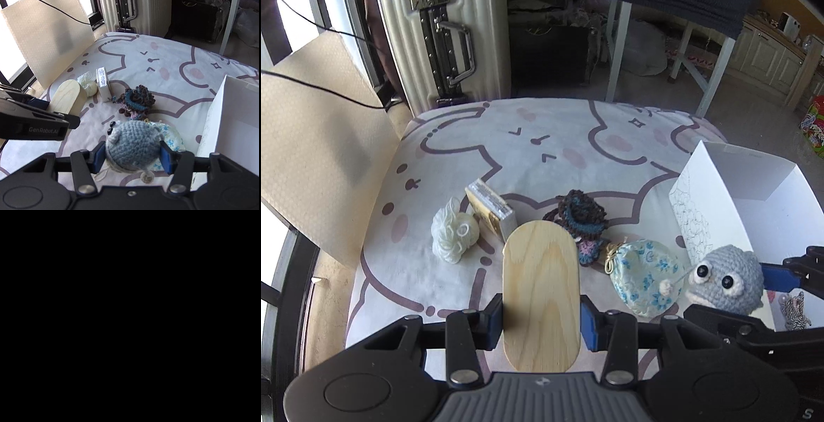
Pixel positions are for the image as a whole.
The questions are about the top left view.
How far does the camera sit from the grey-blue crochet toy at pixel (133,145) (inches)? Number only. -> 4.5
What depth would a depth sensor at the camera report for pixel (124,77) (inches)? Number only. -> 17.1
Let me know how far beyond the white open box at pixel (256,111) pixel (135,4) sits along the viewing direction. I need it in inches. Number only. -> 9.0
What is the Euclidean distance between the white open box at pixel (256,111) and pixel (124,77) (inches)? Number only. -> 14.0
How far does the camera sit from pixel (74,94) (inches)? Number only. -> 7.9
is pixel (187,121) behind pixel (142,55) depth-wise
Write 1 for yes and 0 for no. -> 0
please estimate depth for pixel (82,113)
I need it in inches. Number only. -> 14.8
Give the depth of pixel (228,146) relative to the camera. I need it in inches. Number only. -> 11.0
